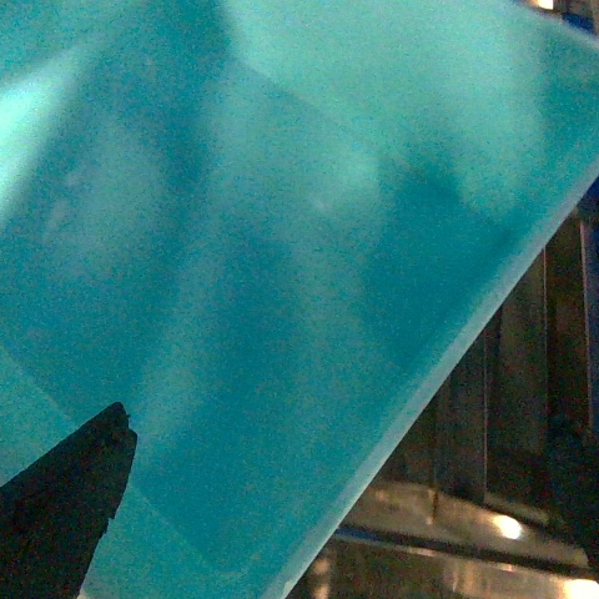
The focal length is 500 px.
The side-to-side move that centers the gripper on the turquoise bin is 4 cm to the left.
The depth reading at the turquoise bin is 27 cm.
